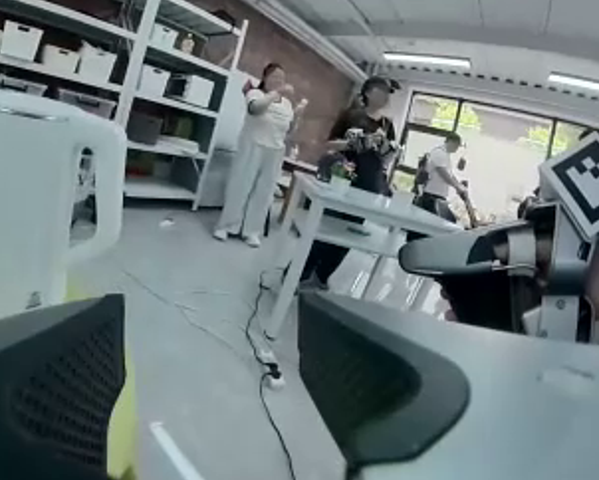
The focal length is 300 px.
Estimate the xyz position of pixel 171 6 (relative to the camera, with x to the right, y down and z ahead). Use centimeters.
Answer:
(-95.1, -185.8, 176.6)

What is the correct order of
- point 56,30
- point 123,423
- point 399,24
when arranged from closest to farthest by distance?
point 123,423 < point 56,30 < point 399,24

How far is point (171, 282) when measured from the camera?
62.48 inches

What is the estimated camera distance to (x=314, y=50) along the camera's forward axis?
159.94 inches

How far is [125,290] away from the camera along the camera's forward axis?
1.345 metres

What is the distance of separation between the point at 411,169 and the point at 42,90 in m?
5.360

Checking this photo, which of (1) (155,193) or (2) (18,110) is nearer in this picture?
(2) (18,110)

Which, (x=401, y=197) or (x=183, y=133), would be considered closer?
(x=401, y=197)

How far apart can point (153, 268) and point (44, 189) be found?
5.095 ft

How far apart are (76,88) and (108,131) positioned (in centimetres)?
226.6

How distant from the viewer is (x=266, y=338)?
1504mm

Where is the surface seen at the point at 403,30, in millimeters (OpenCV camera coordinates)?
(1454, -2482, 3214)

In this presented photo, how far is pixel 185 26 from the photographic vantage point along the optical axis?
7.469 feet

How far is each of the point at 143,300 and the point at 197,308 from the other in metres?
0.272

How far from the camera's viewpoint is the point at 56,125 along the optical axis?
0.647 ft

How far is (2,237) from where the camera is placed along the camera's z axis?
0.200 metres

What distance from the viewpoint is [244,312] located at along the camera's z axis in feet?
5.353

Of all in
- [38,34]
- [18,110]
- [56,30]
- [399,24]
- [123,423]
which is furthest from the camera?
[399,24]

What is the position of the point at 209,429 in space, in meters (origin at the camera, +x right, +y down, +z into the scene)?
(-0.256, 0.634, 0.925)

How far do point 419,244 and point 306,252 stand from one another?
1108 millimetres

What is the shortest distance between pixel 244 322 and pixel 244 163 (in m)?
1.300

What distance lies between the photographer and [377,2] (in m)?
2.868

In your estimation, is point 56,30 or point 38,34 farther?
point 56,30
